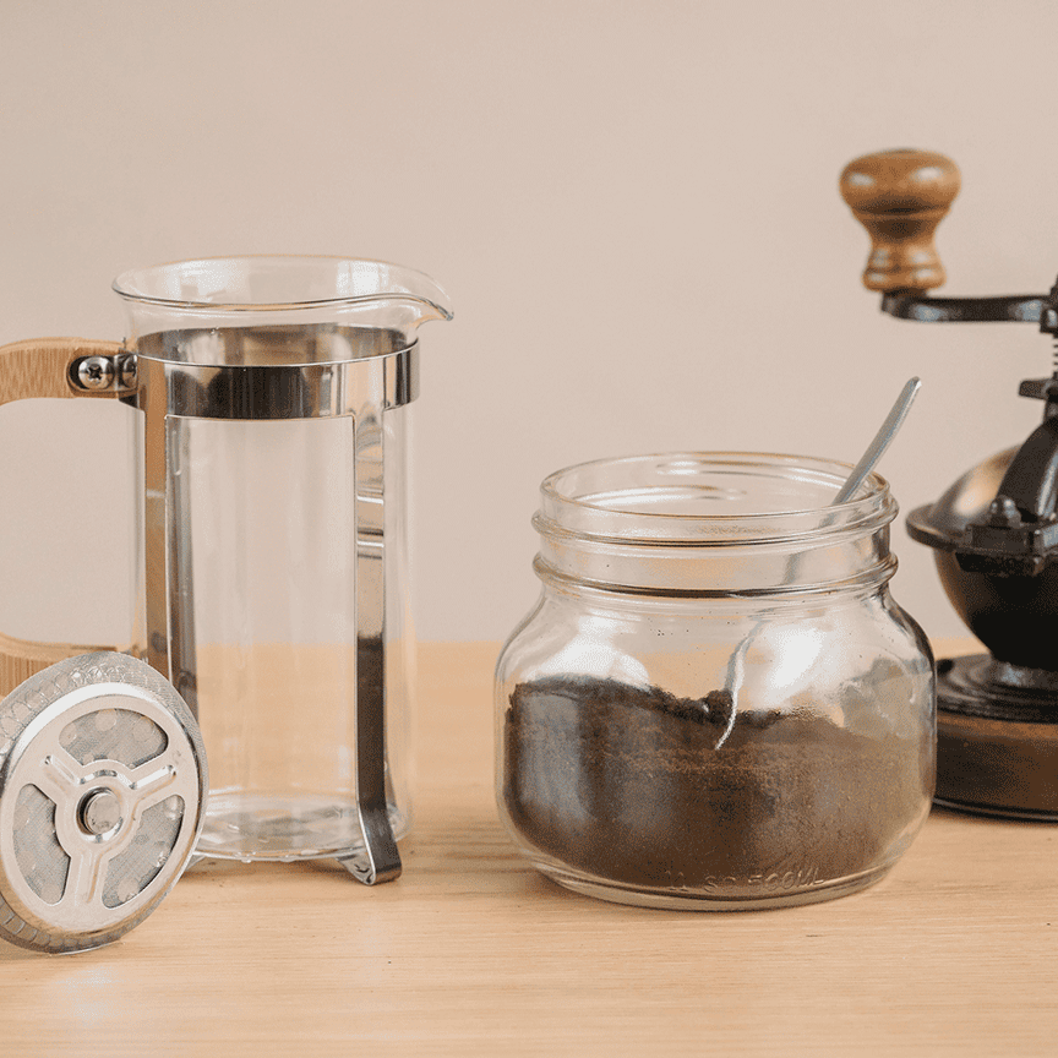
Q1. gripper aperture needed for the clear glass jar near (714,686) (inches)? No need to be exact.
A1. The clear glass jar near (714,686) is roughly 4 inches across.

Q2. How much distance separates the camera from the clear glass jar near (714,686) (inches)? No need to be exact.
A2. The camera sees the clear glass jar near (714,686) at a depth of 24 inches.

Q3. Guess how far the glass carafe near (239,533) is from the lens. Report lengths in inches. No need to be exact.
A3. Looking through the camera, the glass carafe near (239,533) is about 25 inches away.

